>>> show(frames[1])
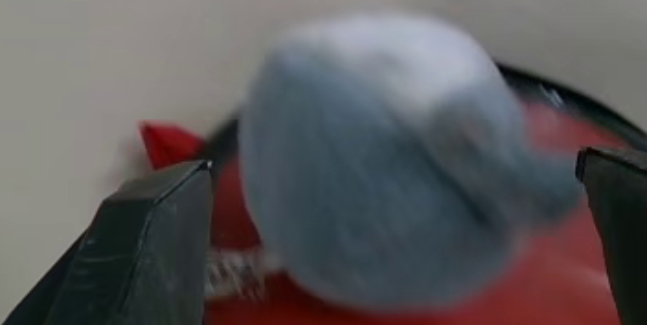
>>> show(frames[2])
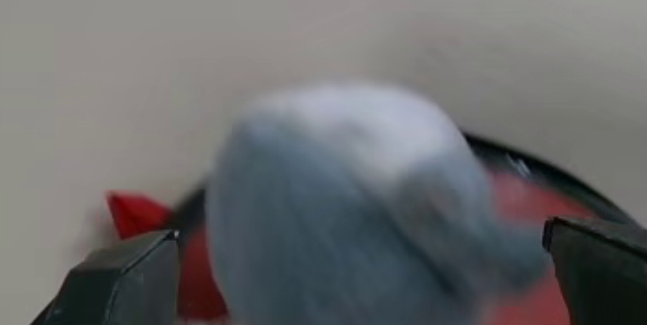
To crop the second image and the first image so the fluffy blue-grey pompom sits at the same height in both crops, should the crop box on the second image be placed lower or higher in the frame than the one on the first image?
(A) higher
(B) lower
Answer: (B) lower
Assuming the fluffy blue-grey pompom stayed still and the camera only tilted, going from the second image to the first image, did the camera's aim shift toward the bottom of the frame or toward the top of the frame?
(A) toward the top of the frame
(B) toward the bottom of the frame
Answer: (B) toward the bottom of the frame
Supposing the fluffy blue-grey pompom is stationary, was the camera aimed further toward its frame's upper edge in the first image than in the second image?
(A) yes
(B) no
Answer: (B) no
